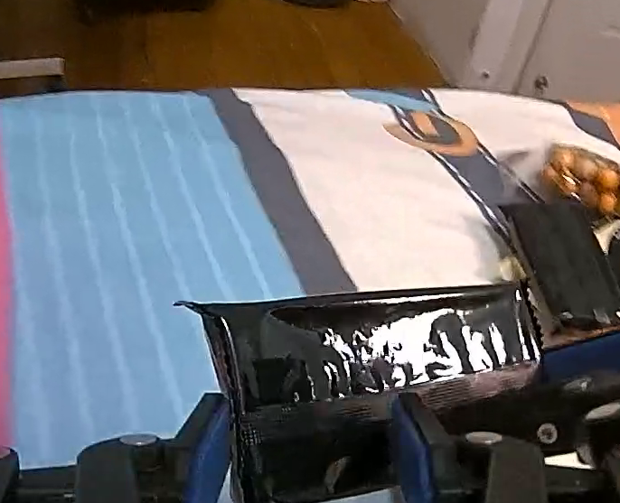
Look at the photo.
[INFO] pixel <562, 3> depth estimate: 134 centimeters
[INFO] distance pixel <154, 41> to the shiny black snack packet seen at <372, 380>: 143 centimeters
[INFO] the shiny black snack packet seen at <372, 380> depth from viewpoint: 16 centimeters
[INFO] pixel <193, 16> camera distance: 155 centimeters
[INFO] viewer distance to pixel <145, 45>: 143 centimeters
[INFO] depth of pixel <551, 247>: 41 centimeters
